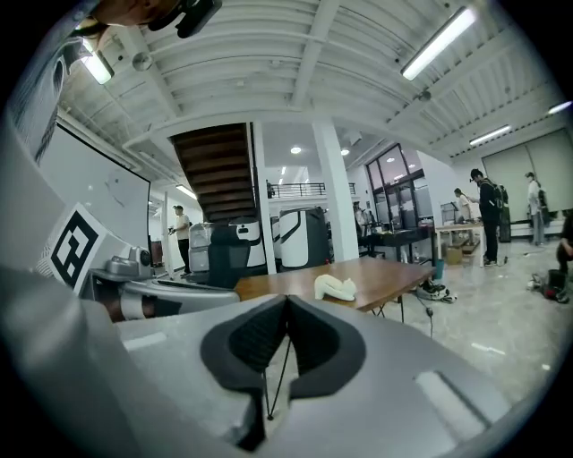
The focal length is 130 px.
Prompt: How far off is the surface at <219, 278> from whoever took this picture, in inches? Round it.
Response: About 44 inches from the camera.

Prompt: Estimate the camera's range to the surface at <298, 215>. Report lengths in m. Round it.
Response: 1.84 meters or so.

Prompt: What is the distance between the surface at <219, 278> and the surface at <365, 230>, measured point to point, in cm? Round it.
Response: 280 centimeters or so.

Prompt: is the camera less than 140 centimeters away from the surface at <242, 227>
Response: no

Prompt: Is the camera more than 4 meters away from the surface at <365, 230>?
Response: no

